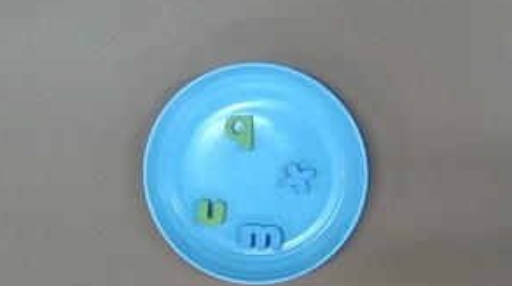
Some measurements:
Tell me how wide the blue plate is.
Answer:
19.8cm
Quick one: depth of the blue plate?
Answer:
62.1cm
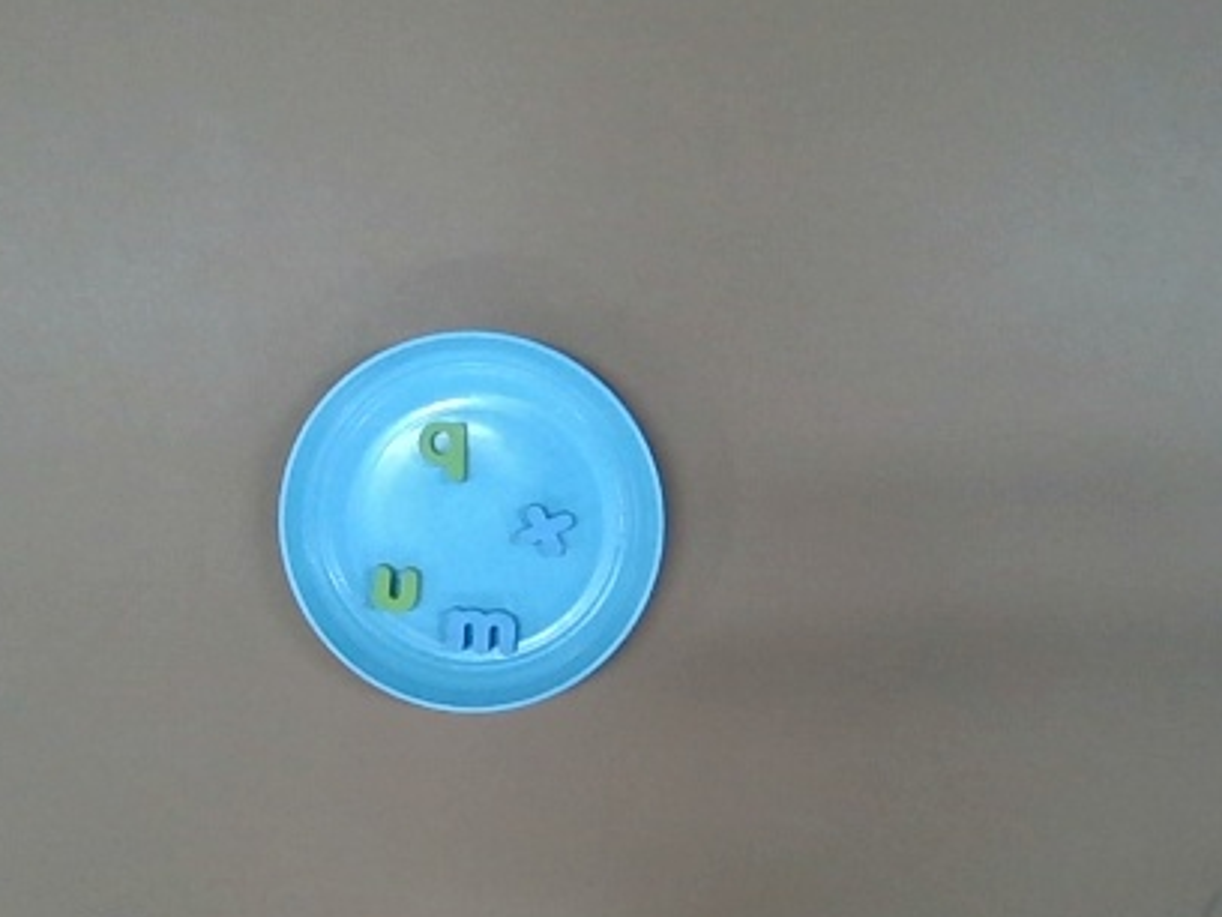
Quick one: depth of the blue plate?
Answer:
62.0cm
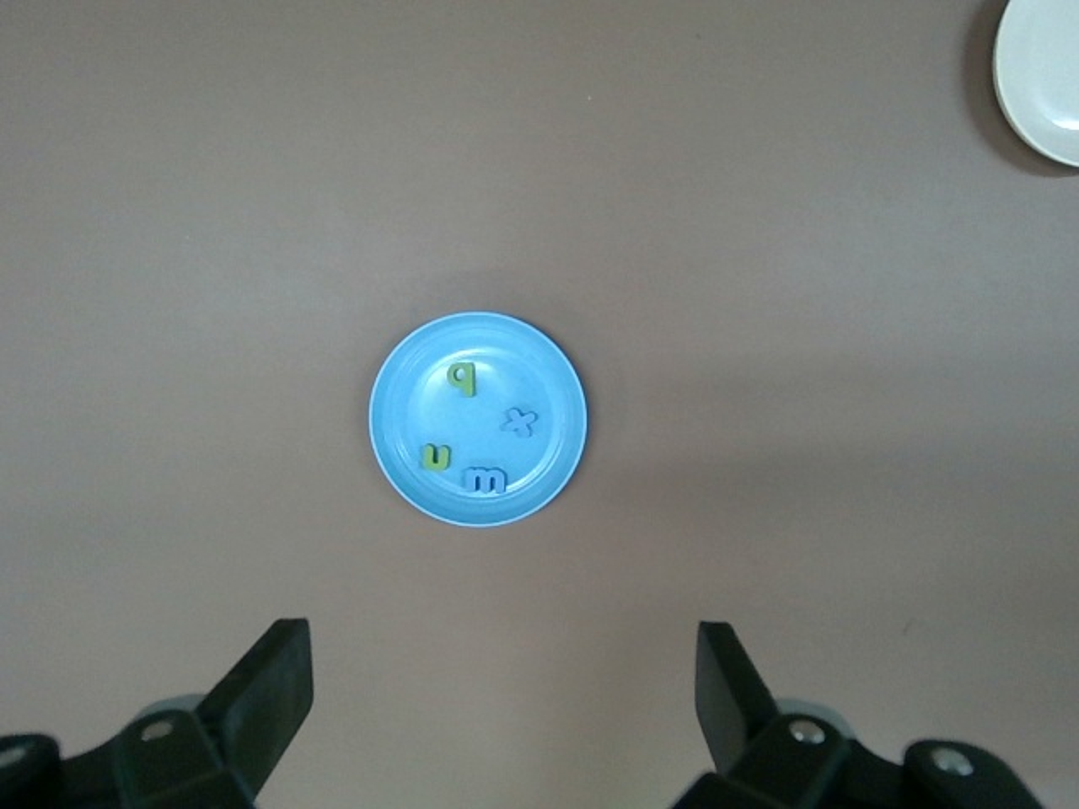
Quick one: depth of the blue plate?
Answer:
61.7cm
